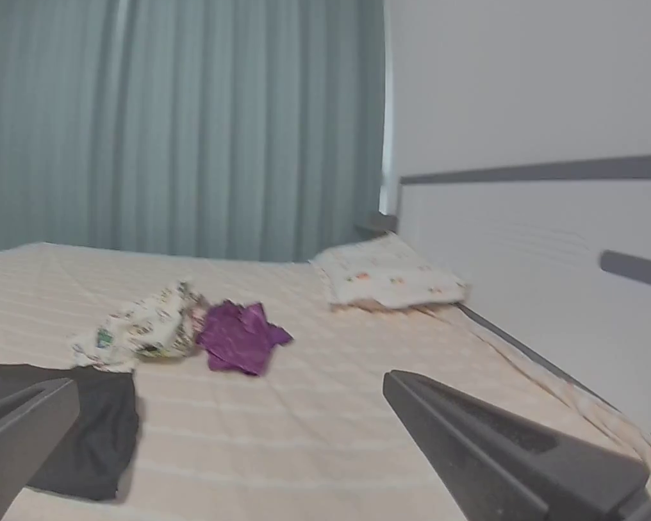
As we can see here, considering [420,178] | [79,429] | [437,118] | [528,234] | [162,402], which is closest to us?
[79,429]

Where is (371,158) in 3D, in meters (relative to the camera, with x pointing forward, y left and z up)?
(1.969, -0.289, 0.592)

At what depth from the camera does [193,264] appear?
1.425 meters

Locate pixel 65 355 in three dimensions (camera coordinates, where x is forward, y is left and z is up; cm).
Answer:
(53.1, 51.0, -21.5)

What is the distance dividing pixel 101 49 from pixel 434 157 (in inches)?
80.60

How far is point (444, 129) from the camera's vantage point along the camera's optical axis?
1274mm

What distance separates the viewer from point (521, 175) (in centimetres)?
85.3

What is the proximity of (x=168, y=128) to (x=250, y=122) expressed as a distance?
50.5cm

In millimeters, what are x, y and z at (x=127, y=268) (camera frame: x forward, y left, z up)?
(1220, 810, -50)

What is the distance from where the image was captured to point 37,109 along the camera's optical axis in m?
1.490

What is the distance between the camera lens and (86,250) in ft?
4.574

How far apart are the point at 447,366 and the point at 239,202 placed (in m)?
1.474

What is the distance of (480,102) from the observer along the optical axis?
103.4cm

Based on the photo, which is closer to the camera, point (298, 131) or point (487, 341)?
point (487, 341)

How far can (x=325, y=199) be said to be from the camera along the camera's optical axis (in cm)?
197.2

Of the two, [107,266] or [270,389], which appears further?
[107,266]

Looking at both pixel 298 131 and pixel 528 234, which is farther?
pixel 298 131

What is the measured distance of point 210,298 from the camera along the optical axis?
101.0 cm

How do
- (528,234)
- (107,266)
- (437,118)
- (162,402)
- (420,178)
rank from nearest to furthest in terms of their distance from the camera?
(162,402) < (528,234) < (107,266) < (437,118) < (420,178)

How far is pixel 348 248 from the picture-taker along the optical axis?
157.3 cm

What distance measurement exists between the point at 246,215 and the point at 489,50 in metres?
1.449

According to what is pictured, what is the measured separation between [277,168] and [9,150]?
1.895 meters

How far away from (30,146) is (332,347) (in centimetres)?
227.5
